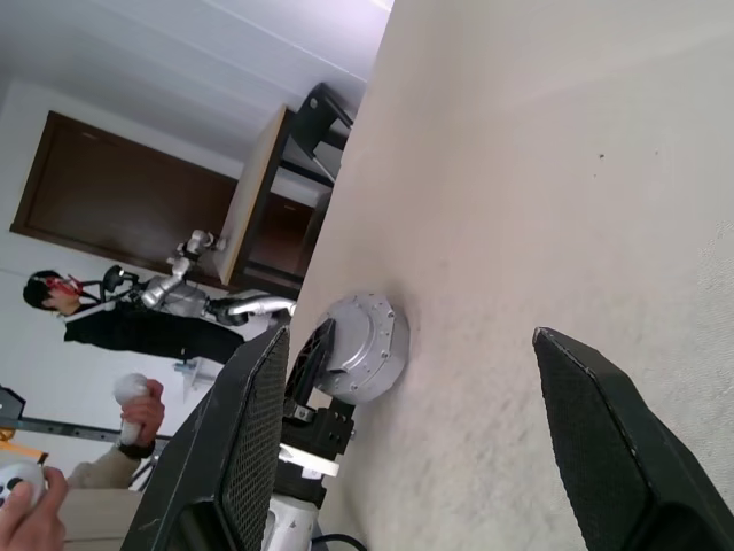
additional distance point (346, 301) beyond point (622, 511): 12.7 in
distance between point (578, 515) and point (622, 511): 0.6 in
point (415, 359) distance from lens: 13.6 in
